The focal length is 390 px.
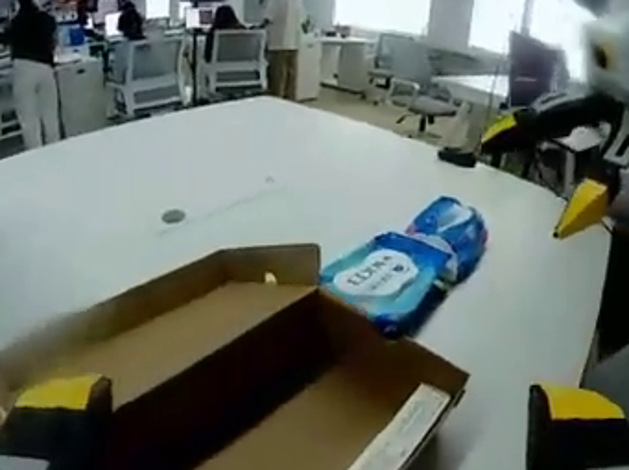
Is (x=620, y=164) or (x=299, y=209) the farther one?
(x=299, y=209)

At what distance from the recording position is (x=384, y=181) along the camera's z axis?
2.514 ft

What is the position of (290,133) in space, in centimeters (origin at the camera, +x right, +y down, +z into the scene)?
(-6.3, -26.1, 97.9)

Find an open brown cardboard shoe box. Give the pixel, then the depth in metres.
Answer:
(249, 417), 0.315 metres

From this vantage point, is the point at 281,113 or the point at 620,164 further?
the point at 281,113

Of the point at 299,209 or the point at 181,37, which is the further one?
the point at 181,37

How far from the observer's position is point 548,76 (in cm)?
104.0

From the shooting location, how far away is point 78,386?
0.276ft

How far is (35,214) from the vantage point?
0.563 m

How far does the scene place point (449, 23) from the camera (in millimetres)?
3947

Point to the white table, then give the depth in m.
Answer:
(176,177), 0.718 m

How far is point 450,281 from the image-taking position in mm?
497

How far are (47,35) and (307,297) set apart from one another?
272.0cm

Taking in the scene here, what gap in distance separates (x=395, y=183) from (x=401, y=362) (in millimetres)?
511

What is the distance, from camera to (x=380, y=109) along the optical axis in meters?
4.083

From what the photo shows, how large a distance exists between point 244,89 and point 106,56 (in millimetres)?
1253

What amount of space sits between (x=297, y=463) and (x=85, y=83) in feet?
10.000

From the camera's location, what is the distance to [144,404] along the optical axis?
0.234 meters

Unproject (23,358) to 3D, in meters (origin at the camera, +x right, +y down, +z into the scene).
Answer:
(-0.278, 0.125, 0.282)
